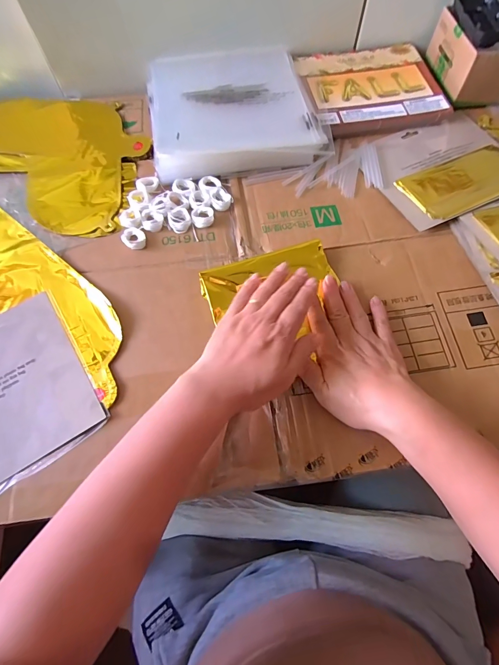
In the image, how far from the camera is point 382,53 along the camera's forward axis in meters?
0.55

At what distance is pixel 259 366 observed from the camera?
0.965ft

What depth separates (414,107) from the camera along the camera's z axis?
0.49m

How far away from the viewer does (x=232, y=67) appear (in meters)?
0.53

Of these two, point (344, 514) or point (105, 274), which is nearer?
point (105, 274)

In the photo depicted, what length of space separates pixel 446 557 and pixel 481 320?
0.30m

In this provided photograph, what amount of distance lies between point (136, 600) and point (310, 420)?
0.31m

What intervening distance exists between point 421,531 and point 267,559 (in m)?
0.20

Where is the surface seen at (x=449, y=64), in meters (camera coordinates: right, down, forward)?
(0.289, -0.386, 0.508)

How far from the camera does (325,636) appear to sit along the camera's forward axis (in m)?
0.33

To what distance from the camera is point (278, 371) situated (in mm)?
298

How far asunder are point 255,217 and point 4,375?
0.33 metres

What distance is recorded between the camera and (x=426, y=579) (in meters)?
0.43

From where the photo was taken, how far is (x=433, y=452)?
27.6 centimetres

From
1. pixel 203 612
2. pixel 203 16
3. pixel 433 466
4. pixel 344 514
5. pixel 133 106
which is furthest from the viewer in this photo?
pixel 203 16

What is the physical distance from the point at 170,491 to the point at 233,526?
0.23 meters

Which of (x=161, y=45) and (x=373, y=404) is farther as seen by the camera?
(x=161, y=45)

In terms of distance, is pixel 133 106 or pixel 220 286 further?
pixel 133 106

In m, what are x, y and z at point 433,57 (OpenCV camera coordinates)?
(0.283, -0.425, 0.544)

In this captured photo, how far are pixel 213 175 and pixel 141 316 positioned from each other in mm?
217

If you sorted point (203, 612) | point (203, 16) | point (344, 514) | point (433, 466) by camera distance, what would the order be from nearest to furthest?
point (433, 466)
point (203, 612)
point (344, 514)
point (203, 16)

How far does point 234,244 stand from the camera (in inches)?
16.74

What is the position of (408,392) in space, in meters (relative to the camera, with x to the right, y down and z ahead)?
(0.137, 0.052, 0.303)
